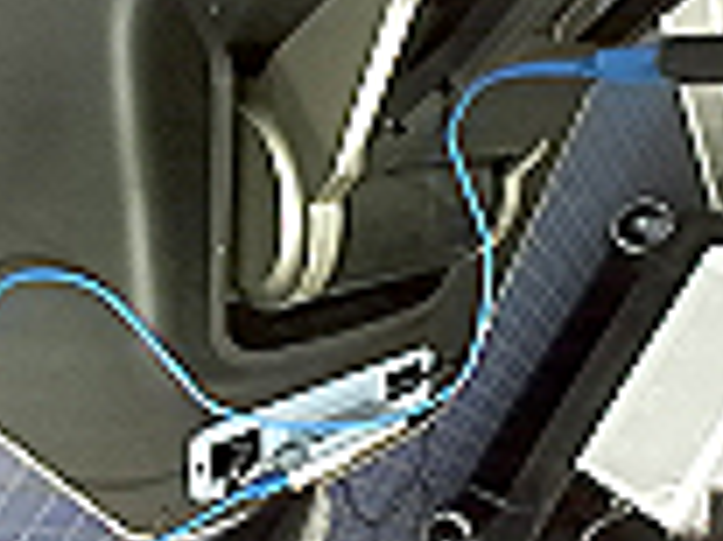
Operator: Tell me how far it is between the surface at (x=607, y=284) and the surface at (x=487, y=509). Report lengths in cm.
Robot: Approximately 62.5 centimetres.
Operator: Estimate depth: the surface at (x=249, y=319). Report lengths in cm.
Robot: Approximately 42.1 centimetres.
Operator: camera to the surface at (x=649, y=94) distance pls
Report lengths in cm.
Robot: Approximately 135.4 centimetres.
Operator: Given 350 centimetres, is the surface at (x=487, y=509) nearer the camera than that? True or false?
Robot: True.
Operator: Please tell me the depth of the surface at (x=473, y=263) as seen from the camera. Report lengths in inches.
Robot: Approximately 21.8 inches.
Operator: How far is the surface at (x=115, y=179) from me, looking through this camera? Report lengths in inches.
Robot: Approximately 13.5 inches.
